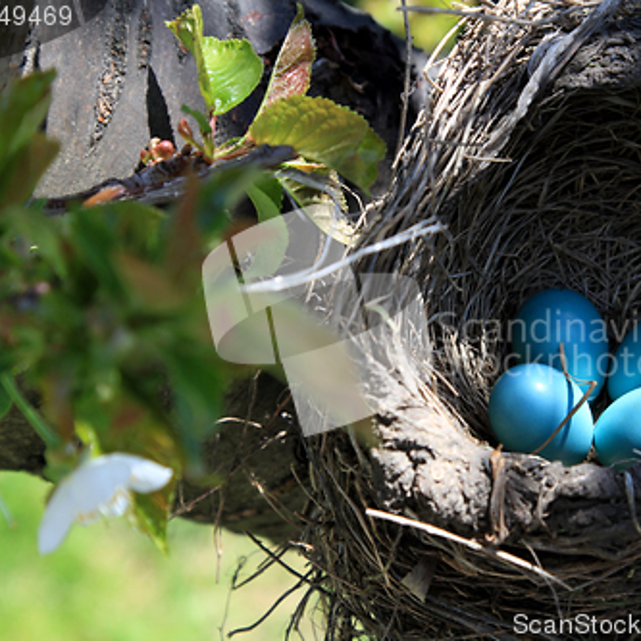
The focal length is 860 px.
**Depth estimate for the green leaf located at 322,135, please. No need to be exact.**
8 in, roughly.

